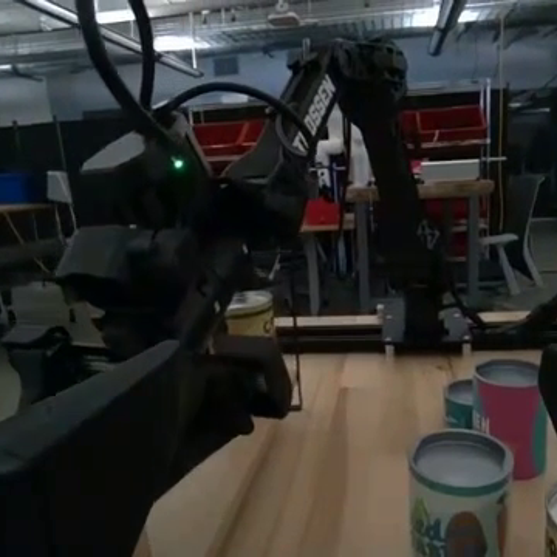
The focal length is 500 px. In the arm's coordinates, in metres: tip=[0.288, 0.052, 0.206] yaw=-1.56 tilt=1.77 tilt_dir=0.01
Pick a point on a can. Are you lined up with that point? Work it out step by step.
Can: at (460, 463)
Going straight down, the gripper lands: below the image
Error right in the image: about 0.062 m
Error up in the image: about 0.185 m
Image right, in the arm's axes = (cos(yaw), sin(yaw)) = (cos(-1.56), sin(-1.56)) = (0.011, -1.000)
Image up, in the arm's axes = (-sin(yaw), cos(yaw)) = (1.000, 0.011)
Move = error right * image right + error up * image up = 0.062 * (0.011, -1.000) + 0.185 * (1.000, 0.011) = (0.186, -0.060) m
Goal = tip + move = (0.288, 0.052) + (0.186, -0.060) = (0.474, -0.008) m
Distance to move = sqrt(0.186^2 + (-0.060)^2) = 0.195 m
Lined up (within 0.02 m)? 0.195 >= 0.02, so no
